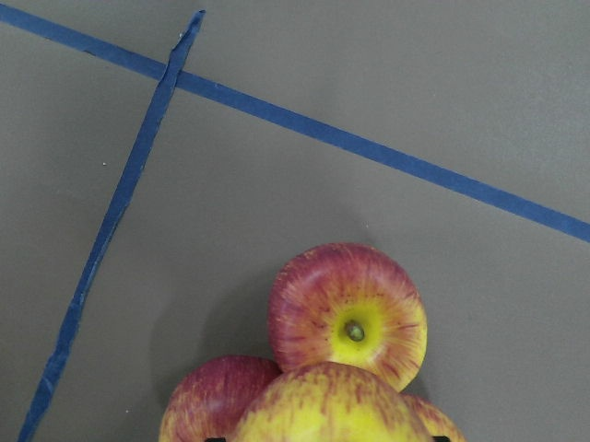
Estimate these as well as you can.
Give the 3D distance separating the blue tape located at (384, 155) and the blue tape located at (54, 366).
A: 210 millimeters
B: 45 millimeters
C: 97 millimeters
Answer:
A
